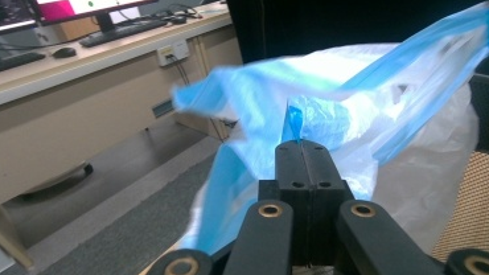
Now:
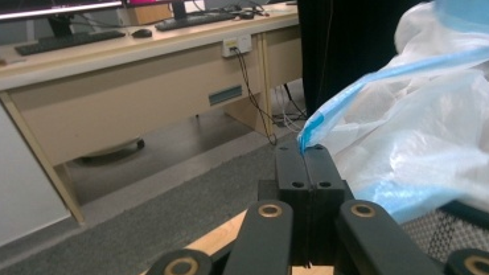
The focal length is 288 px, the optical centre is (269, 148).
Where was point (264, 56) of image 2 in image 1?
[204, 59]
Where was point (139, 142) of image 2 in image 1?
[86, 167]
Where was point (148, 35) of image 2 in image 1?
[72, 53]
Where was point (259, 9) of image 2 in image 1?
[192, 12]
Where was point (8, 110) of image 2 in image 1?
out of view
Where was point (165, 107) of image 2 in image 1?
[106, 128]
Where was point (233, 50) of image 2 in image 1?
[169, 58]
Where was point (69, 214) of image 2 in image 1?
[13, 262]
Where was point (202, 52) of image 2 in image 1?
[137, 64]
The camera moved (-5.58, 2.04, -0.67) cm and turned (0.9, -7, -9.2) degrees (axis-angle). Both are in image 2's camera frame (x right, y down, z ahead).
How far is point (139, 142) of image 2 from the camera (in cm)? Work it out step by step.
In image 1: (86, 167)
Lens distortion: small
Corrected for the turn = (86, 167) rotated by (-0.9, 7, 9.2) degrees = (131, 145)
Shift in x = 131 - 139 = -8 px, too small to triangulate
Depth by eye ≈ 192.2 cm
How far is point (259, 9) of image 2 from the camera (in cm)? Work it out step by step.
In image 1: (192, 12)
Lens distortion: small
Corrected for the turn = (192, 12) rotated by (-0.9, 7, 9.2) degrees = (250, 13)
Shift in x = 250 - 259 = -9 px, too small to triangulate
Depth by eye ≈ 173.9 cm
